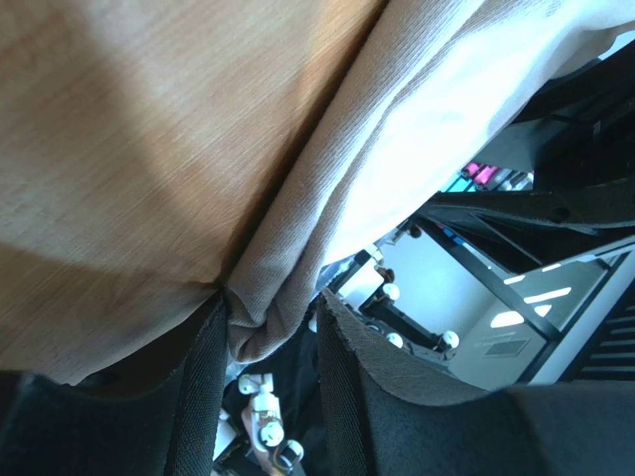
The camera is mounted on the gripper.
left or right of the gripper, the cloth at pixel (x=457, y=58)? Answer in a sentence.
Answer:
To center on the cloth at pixel (x=457, y=58), the arm must translate right.
